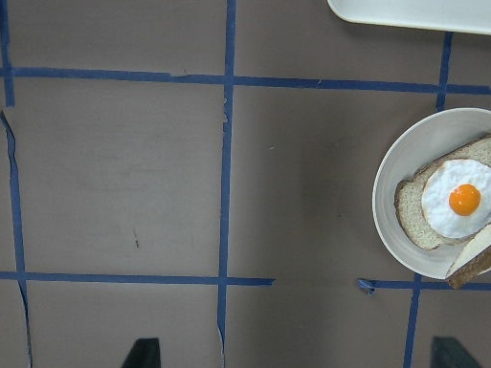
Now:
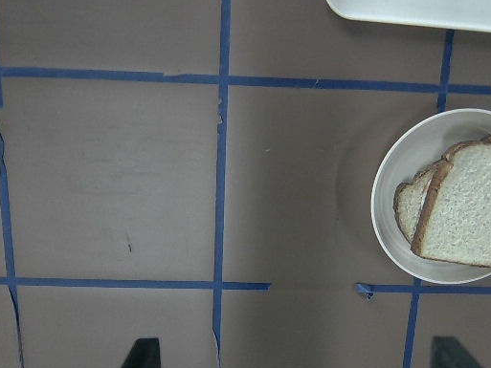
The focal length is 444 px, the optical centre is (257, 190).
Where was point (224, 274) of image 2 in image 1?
[229, 270]
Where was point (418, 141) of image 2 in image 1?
[418, 140]
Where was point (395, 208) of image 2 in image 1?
[396, 205]
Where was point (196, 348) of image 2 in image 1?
[201, 343]
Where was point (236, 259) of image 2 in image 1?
[241, 255]
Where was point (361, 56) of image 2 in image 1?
[362, 57]
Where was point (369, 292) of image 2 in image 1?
[371, 287]
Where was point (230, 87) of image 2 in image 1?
[235, 87]
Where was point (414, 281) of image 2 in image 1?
[415, 277]
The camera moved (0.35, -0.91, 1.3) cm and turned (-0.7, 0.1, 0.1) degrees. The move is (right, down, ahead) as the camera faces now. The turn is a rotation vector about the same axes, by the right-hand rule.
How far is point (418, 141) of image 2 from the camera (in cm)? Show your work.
In image 1: (418, 140)
Lens distortion: small
Corrected for the turn = (418, 140) rotated by (0.7, -0.1, -0.1) degrees = (417, 134)
Disparity in y = 134 − 141 = -7 px, too small to triangulate
Estimated depth ≈ 49.1 cm
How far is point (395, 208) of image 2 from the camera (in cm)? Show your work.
In image 1: (396, 205)
Lens distortion: small
Corrected for the turn = (396, 205) rotated by (0.7, -0.1, -0.1) degrees = (395, 199)
Disparity in y = 199 − 208 = -9 px, too small to triangulate
Estimated depth ≈ 50.2 cm
